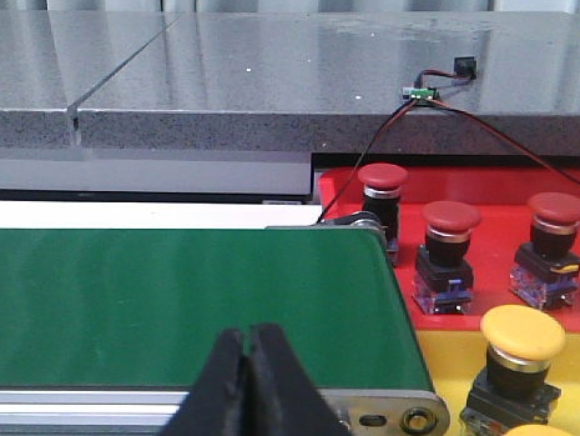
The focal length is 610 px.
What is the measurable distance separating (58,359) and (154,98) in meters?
0.357

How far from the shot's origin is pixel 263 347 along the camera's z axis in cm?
10.2

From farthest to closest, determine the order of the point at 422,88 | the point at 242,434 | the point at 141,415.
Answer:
the point at 422,88, the point at 141,415, the point at 242,434

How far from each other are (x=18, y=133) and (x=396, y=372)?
43.6 cm

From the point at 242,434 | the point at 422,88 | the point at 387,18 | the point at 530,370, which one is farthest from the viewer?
the point at 387,18

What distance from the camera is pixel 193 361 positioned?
291 millimetres

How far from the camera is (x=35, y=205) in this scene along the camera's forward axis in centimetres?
59.5

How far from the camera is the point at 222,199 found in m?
0.614

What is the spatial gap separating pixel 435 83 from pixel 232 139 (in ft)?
0.757

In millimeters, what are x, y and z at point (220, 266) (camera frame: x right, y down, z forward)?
(-42, 29, 365)

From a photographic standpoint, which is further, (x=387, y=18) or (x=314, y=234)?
(x=387, y=18)

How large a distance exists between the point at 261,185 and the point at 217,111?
0.090 m

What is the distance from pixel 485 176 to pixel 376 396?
36.8 centimetres

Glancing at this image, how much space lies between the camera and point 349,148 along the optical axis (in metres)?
0.569

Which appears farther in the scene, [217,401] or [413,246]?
[413,246]

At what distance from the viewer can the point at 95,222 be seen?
1.855 ft

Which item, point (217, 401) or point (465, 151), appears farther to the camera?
point (465, 151)

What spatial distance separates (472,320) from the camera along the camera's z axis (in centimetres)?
38.7

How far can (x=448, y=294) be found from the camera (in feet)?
1.405

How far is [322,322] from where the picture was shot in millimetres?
320

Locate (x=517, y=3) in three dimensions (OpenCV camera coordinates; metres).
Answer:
(0.402, -0.382, 1.128)

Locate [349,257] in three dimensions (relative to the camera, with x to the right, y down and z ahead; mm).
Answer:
(36, 24, 378)

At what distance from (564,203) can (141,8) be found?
0.914m
